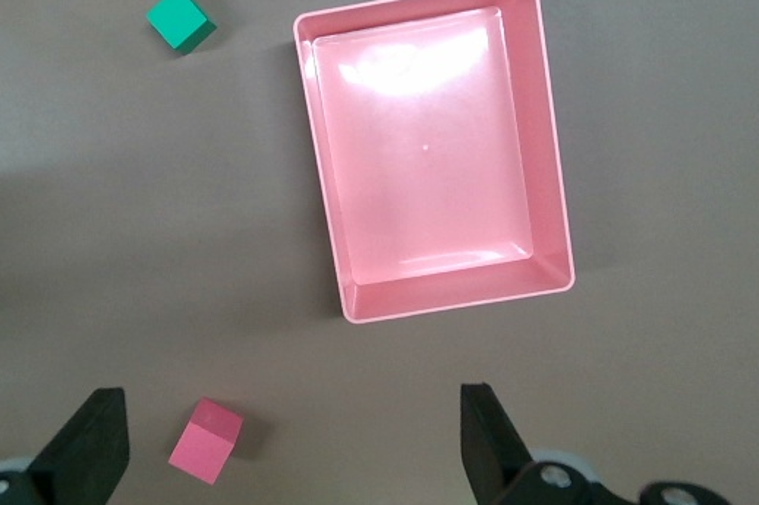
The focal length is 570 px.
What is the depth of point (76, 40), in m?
0.66
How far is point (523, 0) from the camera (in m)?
0.58
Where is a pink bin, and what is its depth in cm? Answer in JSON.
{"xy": [548, 150], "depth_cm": 58.5}
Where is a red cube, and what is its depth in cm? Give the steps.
Position in the image: (205, 441)
Edges: (185, 429), (231, 452)
Span in pixels = sqrt((231 - 185)^2 + (452 - 429)^2) = 51 px
Real span: about 6.0 cm
Depth = focal length * real span / span in pixels = 570 * 6.0 / 51 = 67.1 cm
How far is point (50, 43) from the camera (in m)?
0.66
